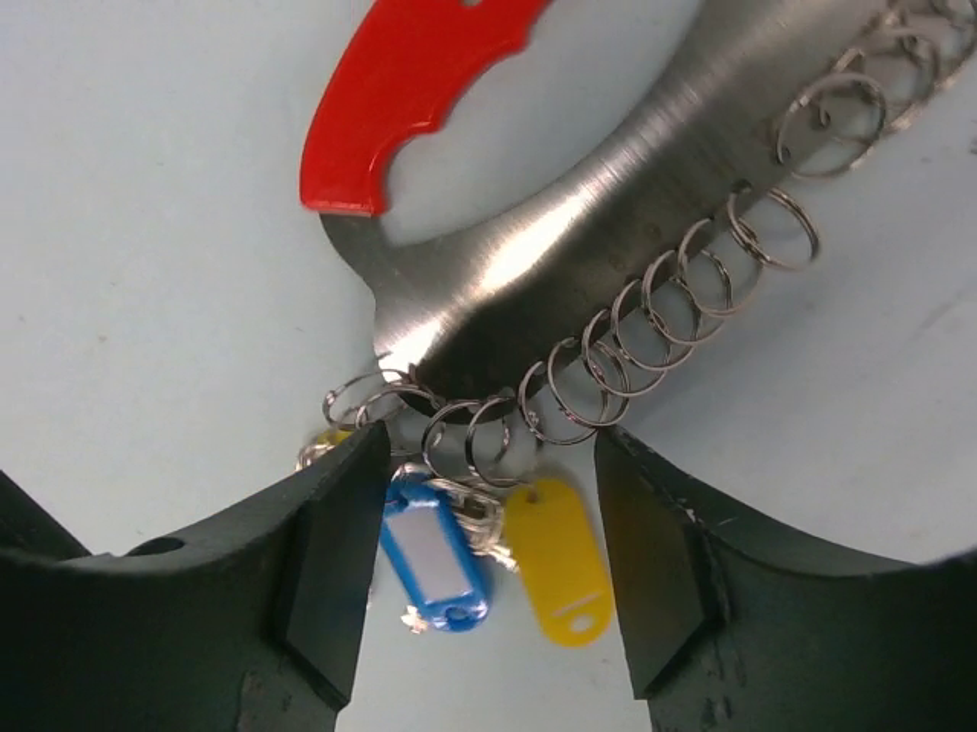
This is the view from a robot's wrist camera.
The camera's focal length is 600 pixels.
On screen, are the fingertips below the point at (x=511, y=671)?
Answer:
no
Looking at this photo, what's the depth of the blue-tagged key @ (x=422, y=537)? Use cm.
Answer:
16 cm
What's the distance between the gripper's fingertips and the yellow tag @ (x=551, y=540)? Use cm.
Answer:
3 cm
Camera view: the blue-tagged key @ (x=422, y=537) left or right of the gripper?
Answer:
left
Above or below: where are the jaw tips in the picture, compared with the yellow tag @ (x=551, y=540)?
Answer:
above
